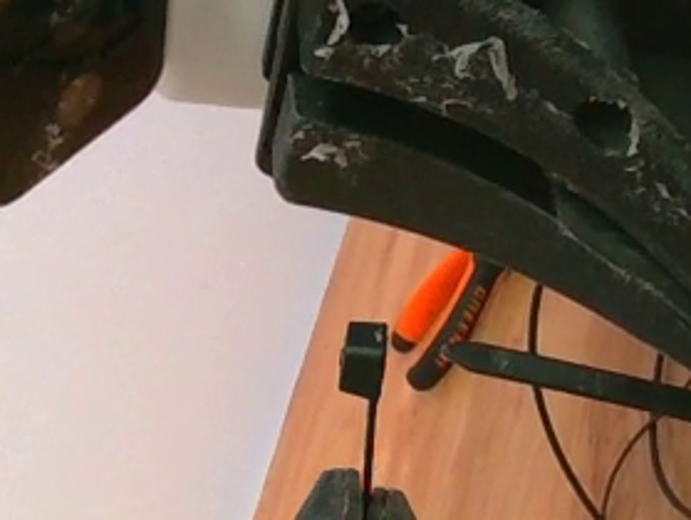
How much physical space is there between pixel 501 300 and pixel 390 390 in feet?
0.318

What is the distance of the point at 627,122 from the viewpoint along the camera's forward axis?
124 millimetres

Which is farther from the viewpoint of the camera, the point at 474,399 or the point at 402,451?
the point at 402,451

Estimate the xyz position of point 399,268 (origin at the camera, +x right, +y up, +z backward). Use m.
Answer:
(0.035, -0.007, -0.624)

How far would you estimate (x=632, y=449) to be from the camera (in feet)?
1.111

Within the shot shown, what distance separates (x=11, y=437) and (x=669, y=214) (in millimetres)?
545

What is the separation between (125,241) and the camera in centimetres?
69.1

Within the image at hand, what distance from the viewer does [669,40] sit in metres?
0.143

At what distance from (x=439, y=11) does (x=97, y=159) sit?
61.8 centimetres

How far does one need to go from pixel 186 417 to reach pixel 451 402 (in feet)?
0.799

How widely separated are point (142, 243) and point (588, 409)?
408 millimetres

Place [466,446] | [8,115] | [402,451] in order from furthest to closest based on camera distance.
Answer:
1. [402,451]
2. [466,446]
3. [8,115]

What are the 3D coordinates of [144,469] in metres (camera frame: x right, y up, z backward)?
(-0.131, -0.137, -0.624)

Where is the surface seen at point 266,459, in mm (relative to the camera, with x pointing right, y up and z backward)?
(-55, -139, -664)

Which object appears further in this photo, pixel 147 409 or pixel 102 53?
pixel 147 409

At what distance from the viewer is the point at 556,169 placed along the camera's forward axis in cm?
13.3

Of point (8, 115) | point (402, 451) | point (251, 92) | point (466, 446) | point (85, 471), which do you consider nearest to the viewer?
point (8, 115)

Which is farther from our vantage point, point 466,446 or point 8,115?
point 466,446

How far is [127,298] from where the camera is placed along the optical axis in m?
0.673

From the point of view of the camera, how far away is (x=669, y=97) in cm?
14.0

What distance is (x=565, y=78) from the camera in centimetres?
12.4

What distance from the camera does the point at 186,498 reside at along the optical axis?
0.627 metres
